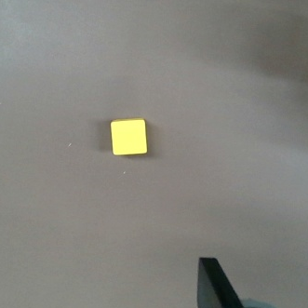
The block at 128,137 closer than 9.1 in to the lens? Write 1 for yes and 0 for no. 0
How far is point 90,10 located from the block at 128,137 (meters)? 0.21 m
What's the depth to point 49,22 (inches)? 21 in
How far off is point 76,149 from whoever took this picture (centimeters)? 57 cm
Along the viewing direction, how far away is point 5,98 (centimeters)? 55 cm
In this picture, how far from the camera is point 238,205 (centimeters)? 60 cm
